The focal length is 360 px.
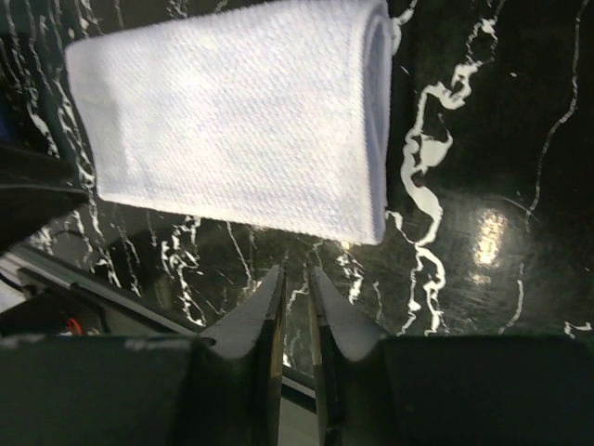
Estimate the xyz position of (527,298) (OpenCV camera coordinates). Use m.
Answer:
(0.122, 0.039, 0.194)

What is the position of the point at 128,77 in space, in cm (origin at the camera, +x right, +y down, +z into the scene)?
(-12.3, -10.6, 25.7)

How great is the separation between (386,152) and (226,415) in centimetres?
17.2

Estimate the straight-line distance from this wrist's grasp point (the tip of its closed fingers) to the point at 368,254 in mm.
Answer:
96

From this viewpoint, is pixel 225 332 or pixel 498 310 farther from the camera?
pixel 498 310

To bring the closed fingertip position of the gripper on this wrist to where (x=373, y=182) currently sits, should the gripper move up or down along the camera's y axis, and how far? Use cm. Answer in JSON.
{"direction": "up", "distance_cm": 4.3}

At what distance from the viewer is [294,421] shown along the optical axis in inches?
13.21

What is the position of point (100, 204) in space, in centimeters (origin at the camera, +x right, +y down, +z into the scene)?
(-20.6, -2.3, 37.1)

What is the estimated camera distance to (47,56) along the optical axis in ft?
1.064

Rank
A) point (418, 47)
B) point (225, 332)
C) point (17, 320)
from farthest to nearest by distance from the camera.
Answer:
point (17, 320) → point (418, 47) → point (225, 332)

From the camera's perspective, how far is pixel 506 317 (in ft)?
0.666

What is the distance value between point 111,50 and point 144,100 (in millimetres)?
40

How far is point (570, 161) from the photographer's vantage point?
0.162 m

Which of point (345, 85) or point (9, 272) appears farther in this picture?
point (9, 272)

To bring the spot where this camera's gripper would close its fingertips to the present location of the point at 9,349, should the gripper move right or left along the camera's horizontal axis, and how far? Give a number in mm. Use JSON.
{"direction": "left", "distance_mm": 26}

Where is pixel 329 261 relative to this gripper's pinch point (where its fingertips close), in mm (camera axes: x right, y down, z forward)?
(21, 4, 102)

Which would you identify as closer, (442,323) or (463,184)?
(463,184)

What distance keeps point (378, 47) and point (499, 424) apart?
187mm

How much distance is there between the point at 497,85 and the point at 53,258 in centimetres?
53.3

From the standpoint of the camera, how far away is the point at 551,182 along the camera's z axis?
169mm

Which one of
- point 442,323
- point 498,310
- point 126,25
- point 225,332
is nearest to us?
point 225,332

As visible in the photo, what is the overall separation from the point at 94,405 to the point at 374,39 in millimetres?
190

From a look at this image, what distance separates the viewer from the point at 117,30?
27.1 cm

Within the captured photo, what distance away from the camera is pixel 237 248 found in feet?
0.960

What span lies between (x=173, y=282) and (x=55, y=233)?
0.208 metres

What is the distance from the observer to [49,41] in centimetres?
31.6

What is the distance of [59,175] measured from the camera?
273mm
